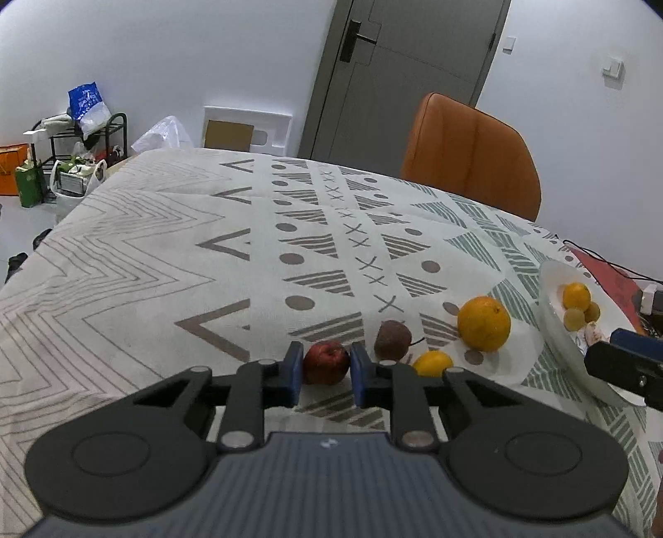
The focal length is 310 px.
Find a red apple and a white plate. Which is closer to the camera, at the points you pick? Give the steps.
Red apple: at (325, 365), depth ~ 13.4 cm
White plate: at (555, 275), depth ~ 28.6 cm
Compare the depths: 13.4 < 28.6
Answer: red apple
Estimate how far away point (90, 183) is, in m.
1.041
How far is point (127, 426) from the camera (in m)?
0.055
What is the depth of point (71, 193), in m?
1.044
